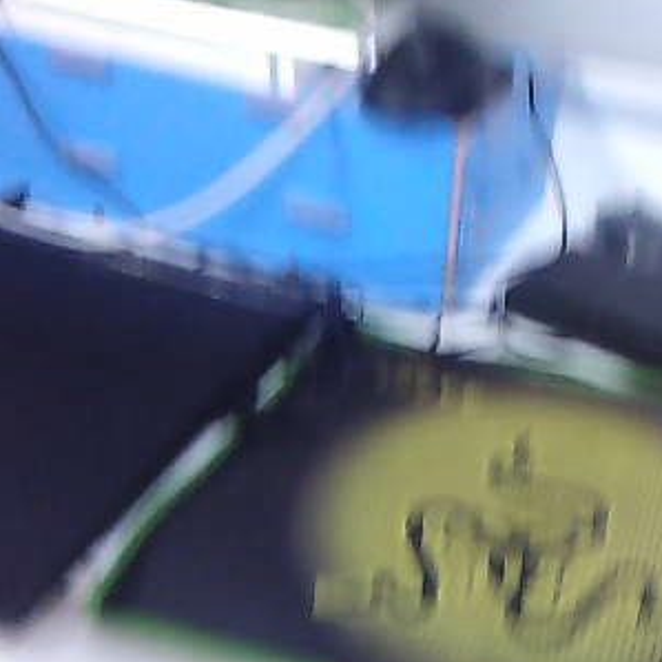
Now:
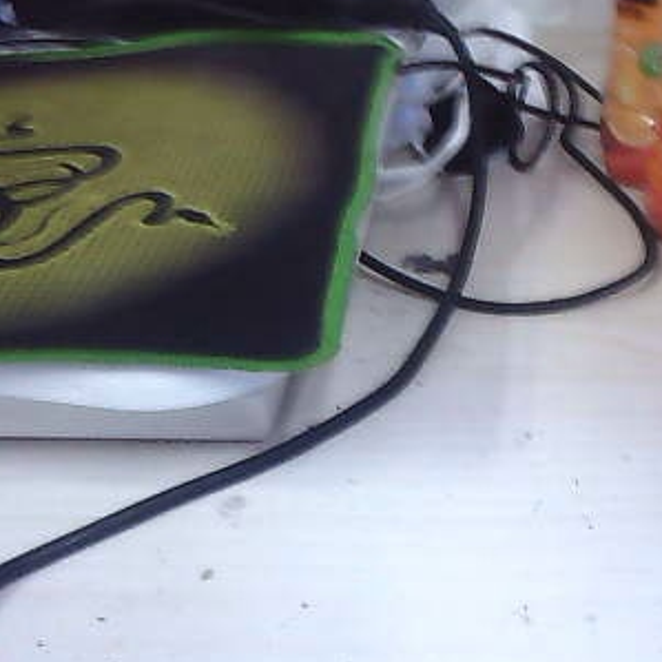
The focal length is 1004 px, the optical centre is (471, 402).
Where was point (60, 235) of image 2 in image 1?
[574, 605]
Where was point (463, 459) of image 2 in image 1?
out of view
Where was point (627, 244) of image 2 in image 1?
out of view
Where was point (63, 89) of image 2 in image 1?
[553, 415]
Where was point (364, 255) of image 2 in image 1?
out of view
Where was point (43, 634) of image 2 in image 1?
out of view
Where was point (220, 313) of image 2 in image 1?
out of view
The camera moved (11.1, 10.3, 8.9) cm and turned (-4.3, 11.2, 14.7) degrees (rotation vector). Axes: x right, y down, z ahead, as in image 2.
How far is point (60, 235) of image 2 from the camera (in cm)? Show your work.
Match in image 1: (574, 605)
Lens distortion: small
Corrected for the turn = (574, 605) rotated by (4.3, -11.2, -14.7) degrees = (417, 520)
Shift in x = 417 - 60 = 357 px
Pixels from centre = 417 - 471 = -54 px
Depth = (focal length * move right - pixels from centre * move ahead) / shift = (1004 * 11.1 - (-54) * 8.9) / 357 = (11144.4 - (-480.6)) / 357 = 11625 / 357 = 32.6 cm
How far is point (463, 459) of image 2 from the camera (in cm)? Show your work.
Match in image 1: out of view, so can't triangulate
Depth ~ 33.8 cm
